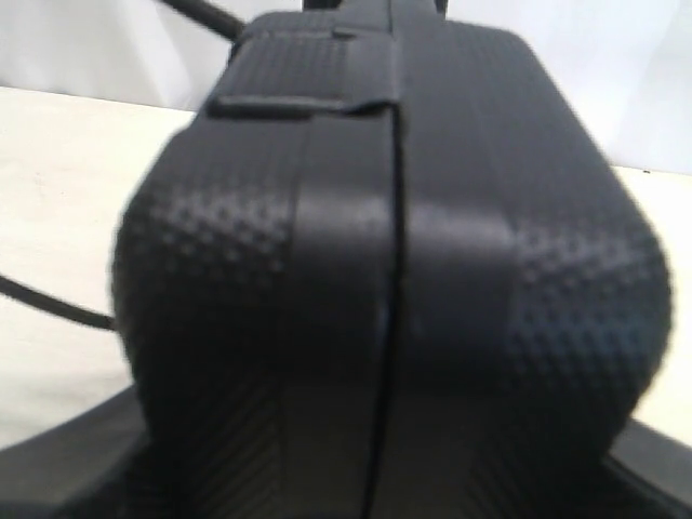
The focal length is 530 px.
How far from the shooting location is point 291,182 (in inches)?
2.02

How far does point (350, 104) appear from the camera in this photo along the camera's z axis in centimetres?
5.8

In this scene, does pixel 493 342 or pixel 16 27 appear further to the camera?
pixel 16 27

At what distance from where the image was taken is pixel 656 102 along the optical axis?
50.5 centimetres

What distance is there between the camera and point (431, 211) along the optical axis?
0.164 ft

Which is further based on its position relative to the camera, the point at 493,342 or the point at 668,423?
the point at 668,423

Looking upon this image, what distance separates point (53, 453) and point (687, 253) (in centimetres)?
48.9

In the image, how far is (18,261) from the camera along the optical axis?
0.360 meters

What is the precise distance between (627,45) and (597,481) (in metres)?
0.510

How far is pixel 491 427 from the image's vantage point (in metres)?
0.054

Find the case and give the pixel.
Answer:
(388, 270)

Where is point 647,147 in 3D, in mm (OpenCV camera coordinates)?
(301, -91, 536)

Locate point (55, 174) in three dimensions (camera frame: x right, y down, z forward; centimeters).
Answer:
(-24.0, -5.3, 44.7)

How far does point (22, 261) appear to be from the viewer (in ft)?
1.181

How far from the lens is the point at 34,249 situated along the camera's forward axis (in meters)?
0.371
